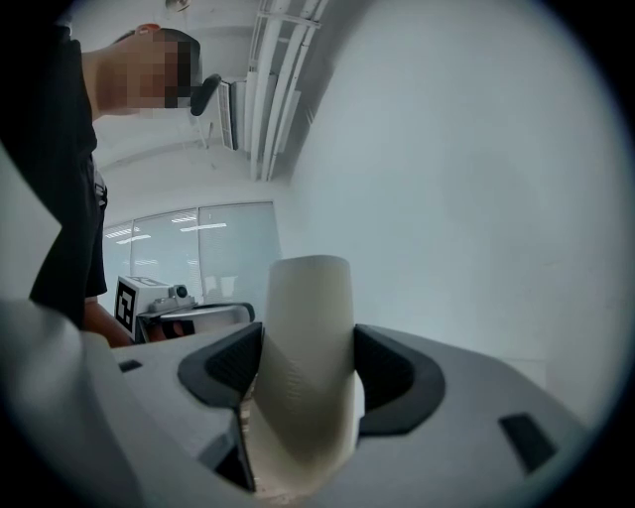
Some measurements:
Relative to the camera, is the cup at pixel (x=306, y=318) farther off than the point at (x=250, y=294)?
no
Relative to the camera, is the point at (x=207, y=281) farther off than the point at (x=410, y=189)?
yes
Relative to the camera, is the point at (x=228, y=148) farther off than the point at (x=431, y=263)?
yes
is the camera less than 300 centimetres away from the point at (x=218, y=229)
yes
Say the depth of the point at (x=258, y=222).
about 205 centimetres
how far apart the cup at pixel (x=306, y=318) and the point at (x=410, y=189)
about 71 centimetres
